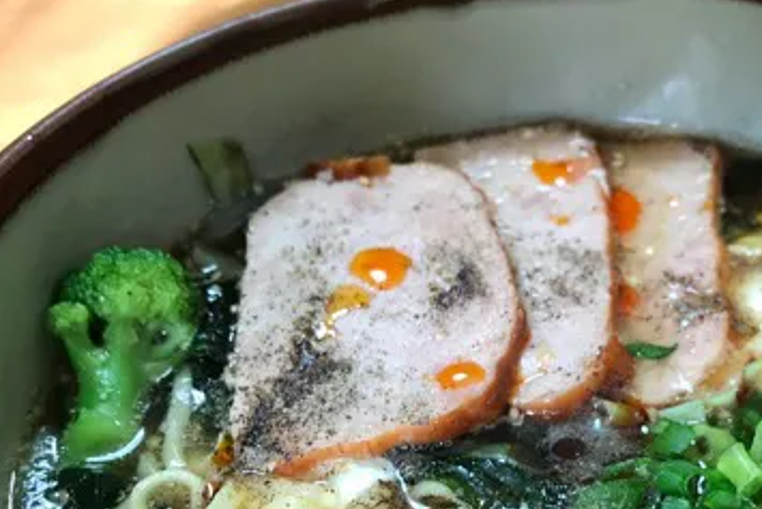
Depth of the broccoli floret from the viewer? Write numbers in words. twelve inches
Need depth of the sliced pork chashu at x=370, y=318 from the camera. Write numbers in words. twelve inches
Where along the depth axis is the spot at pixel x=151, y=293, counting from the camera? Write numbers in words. twelve inches
